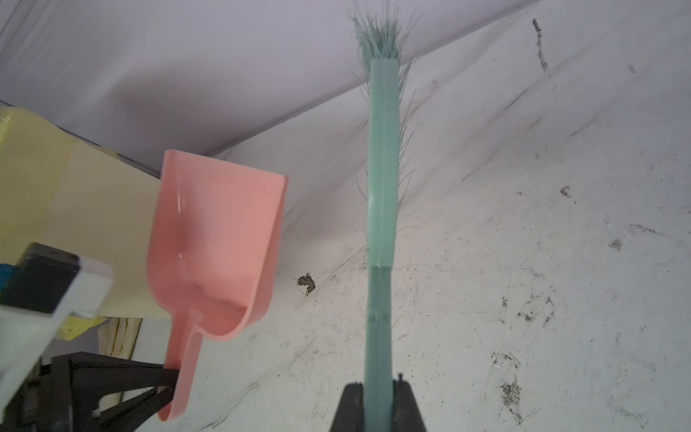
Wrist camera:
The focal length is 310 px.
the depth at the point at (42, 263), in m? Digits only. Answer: 0.201
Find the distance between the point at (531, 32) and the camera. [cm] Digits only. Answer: 32.3
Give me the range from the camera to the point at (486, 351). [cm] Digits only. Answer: 25.3
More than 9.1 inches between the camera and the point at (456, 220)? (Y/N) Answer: Y
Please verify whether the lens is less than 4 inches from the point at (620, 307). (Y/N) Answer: N
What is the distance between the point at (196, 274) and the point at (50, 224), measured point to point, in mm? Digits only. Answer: 182
